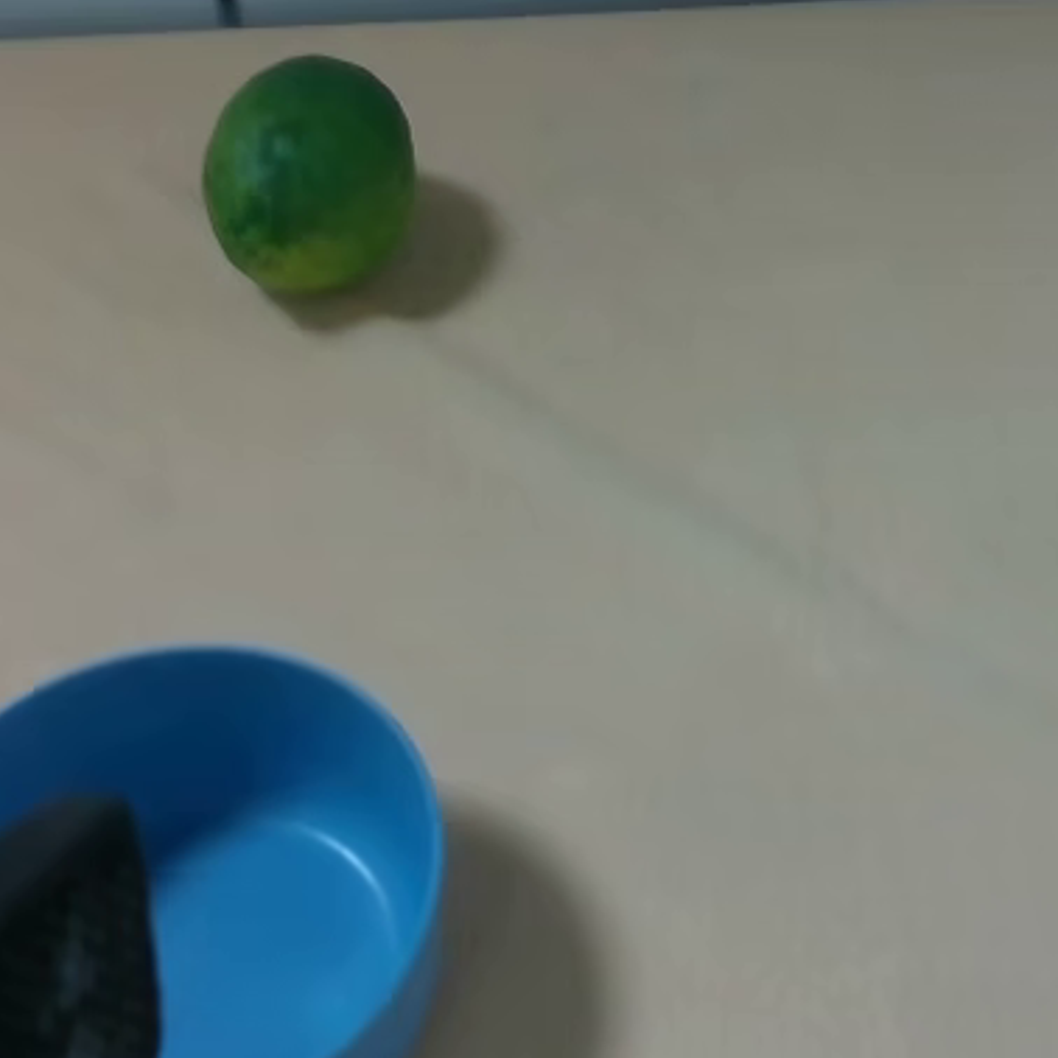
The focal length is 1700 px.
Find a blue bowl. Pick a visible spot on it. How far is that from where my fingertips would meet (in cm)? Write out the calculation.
Where the fingertips would meet: at (791, 894), depth ≈ 12.0 cm
Blue bowl: at (278, 678), depth ≈ 38.8 cm
Ahead = object depth − fingertip depth = 38.8 − 12.0 = 26.8 cm
Right of the fingertips ≈ -11.1 cm
Down from the fingertips ≈ 1.8 cm
Straight-line distance = √(ahead² + right² + down²) = √(26.8² + (-11.1)² + 1.8²) = 29.1 cm
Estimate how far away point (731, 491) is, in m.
0.51
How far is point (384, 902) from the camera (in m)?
0.40
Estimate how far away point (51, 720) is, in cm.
37.8
